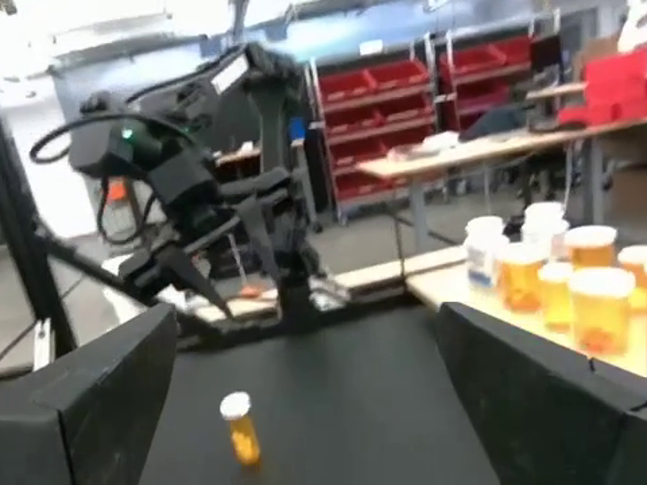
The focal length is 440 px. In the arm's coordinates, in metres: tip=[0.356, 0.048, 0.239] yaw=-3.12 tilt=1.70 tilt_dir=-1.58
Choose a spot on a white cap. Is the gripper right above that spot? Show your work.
White cap: at (600, 282)
Where the gripper would land: below the picture
Gap right in the picture ≈ 0.262 m
Gap up in the picture ≈ 0.263 m
Picture right, in the arm's axes = (cos(yaw), sin(yaw)) = (cos(-3.12), sin(-3.12)) = (-1.000, -0.022)
Picture up, in the arm's axes = (-sin(yaw), cos(yaw)) = (0.022, -1.000)
Move = gap right × picture right + gap up × picture up = 0.262 × (-1.000, -0.022) + 0.263 × (0.022, -1.000) = (-0.256, -0.269) m
Target = tip + move = (0.356, 0.048) + (-0.256, -0.269) = (0.100, -0.221) m
Distance to move = √((-0.256)² + (-0.269)²) = 0.371 m
Lined up (within 0.02 m)? 0.371 ≥ 0.02, so no
